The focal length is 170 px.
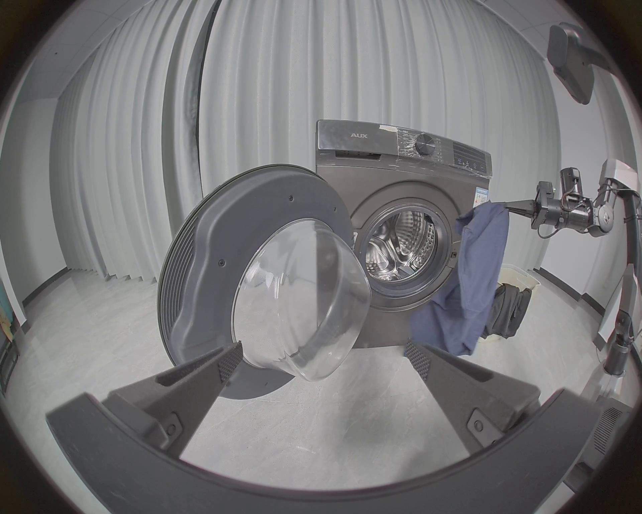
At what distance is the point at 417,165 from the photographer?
409 mm

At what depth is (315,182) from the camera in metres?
0.271

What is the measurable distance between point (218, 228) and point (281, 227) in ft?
0.294

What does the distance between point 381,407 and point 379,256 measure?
65.6 centimetres

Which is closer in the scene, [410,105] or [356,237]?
[356,237]

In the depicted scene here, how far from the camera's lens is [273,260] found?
0.223m

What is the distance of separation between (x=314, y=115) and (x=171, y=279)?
39.47 inches

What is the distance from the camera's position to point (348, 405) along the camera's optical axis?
48.2cm

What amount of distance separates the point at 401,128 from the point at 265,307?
0.527 m

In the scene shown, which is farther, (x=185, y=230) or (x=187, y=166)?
(x=187, y=166)

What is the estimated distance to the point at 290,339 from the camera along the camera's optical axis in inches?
8.34

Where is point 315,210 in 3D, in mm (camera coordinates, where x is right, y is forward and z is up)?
(-9, 292, 77)

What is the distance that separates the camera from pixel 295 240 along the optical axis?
0.251 meters

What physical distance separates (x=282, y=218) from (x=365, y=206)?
0.314 metres

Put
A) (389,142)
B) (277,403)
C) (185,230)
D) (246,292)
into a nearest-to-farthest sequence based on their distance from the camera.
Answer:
(185,230)
(246,292)
(389,142)
(277,403)

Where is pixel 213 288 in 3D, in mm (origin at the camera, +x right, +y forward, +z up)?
(-118, 172, -36)

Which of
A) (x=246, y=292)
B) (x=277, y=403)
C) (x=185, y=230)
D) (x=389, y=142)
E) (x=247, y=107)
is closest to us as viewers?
(x=185, y=230)

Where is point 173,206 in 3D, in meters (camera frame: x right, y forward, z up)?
(-0.874, 0.820, 0.291)

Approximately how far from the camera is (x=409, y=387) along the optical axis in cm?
52.2

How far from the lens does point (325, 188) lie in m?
0.300

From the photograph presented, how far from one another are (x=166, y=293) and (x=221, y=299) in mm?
62

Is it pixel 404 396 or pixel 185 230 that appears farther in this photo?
pixel 404 396

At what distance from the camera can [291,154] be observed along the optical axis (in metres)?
0.879
